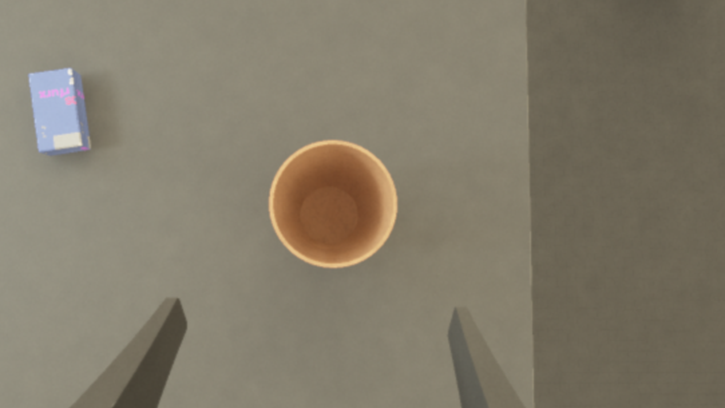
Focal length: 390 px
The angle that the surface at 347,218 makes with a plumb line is 90°.
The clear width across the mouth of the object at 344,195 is 6.3 cm.
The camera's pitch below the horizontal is 81°.
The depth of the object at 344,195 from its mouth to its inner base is 7.9 cm.
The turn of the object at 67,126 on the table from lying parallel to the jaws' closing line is 77°.
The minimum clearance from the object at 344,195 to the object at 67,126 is 14.6 cm.
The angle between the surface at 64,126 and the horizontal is 0°.
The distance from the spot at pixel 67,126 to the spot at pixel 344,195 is 19.4 cm.
